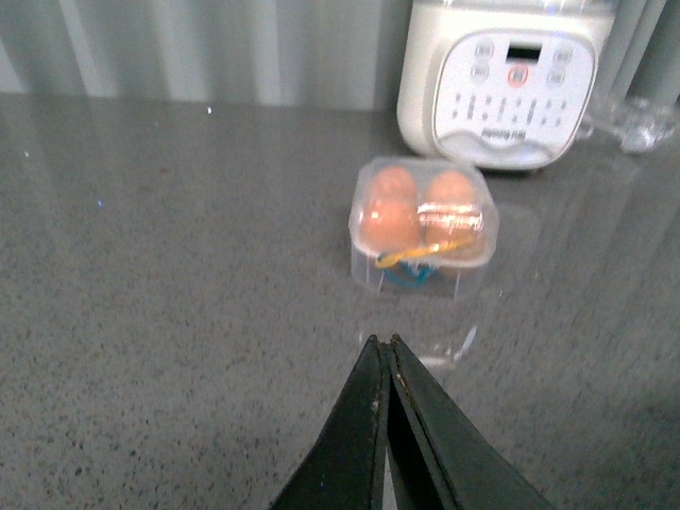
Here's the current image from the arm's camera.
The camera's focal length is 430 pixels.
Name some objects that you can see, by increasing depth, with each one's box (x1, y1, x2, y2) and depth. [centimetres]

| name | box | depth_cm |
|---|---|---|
| brown egg | [360, 199, 421, 253] | 27.4 |
| brown egg | [421, 170, 483, 259] | 28.6 |
| clear plastic egg container | [348, 157, 499, 296] | 28.6 |
| brown egg | [368, 166, 418, 202] | 31.6 |
| white kitchen appliance | [397, 0, 616, 170] | 41.0 |
| clear plastic object | [578, 95, 678, 154] | 57.7 |

